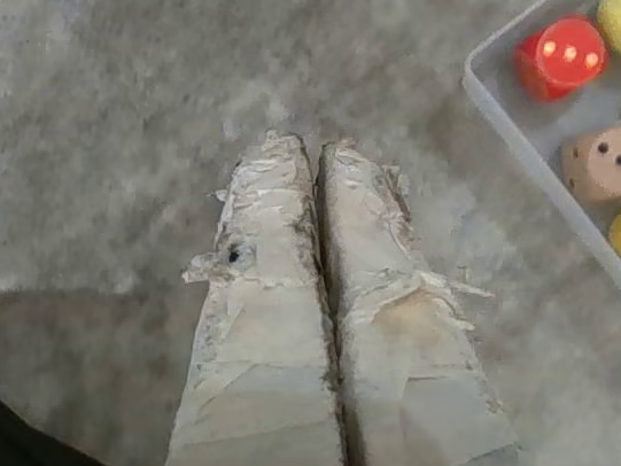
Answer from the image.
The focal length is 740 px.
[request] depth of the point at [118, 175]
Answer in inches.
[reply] 23.1 in, roughly.
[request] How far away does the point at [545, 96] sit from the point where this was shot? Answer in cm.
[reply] That's 53.6 cm.
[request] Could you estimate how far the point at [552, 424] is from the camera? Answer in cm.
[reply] I'd estimate 58.7 cm.
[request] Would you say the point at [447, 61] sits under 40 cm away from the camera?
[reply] Nope
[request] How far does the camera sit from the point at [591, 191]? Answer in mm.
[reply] Roughly 532 mm.
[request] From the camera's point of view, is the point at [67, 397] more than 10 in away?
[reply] Yep
